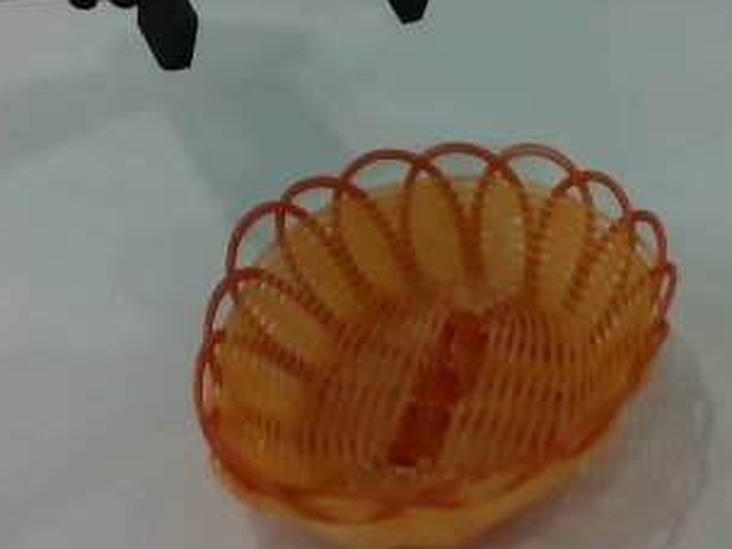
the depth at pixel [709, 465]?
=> It's about 457 millimetres away.
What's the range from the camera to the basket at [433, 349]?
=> Close to 494 millimetres.
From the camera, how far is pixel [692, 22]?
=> 743 millimetres.
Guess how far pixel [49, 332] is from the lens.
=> About 534 millimetres from the camera.
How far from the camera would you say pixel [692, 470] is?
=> Its depth is about 457 millimetres.
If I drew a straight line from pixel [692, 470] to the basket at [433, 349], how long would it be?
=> Around 95 millimetres.
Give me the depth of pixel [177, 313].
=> Looks like 541 millimetres.
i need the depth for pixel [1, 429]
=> 492 millimetres from the camera.
